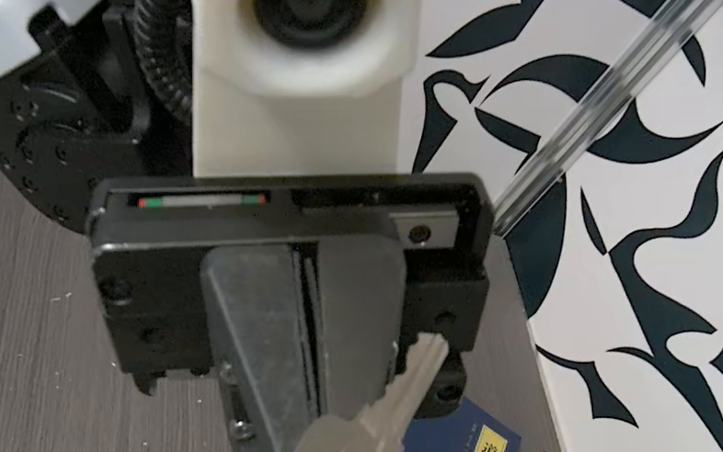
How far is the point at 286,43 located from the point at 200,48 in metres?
0.014

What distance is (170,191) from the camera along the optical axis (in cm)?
15.5

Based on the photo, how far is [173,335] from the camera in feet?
0.534

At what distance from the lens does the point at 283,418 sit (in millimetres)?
118

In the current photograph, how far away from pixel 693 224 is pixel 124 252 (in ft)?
2.151

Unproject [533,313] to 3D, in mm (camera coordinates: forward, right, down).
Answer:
(827, 231, 115)

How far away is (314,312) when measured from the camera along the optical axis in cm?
13.3

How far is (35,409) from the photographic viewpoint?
44.3 centimetres

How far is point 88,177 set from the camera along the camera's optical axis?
234 mm

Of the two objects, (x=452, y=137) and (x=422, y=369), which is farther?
(x=452, y=137)

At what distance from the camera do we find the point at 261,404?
120mm

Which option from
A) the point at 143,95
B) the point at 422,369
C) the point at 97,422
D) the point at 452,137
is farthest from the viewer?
the point at 452,137

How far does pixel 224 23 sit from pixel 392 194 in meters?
0.071

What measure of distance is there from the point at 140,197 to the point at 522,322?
68.9 cm

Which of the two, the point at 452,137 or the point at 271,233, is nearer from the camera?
the point at 271,233

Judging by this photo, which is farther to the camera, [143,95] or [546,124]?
[546,124]

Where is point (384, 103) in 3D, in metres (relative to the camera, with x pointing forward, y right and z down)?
(0.150, 0.005, -0.025)

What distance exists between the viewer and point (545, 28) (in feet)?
2.424

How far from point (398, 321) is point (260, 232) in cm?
3.6

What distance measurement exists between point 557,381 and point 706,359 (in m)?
0.193

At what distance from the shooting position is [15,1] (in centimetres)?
21.2

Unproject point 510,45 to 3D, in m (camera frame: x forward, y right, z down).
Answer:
(0.751, 0.168, -0.183)

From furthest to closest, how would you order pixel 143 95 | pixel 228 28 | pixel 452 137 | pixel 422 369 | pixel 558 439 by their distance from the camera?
pixel 452 137
pixel 558 439
pixel 143 95
pixel 422 369
pixel 228 28
